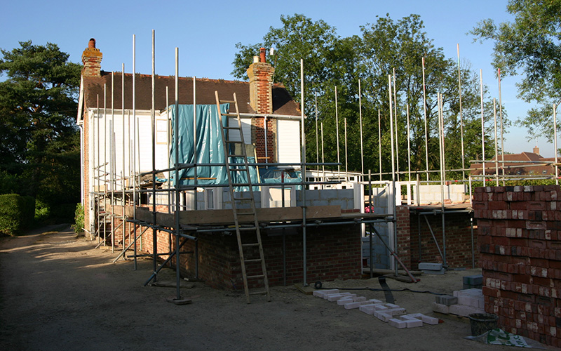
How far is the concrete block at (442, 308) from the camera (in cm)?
752.3
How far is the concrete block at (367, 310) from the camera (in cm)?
756.6
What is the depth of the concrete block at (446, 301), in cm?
751.6
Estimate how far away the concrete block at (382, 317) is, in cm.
712.5
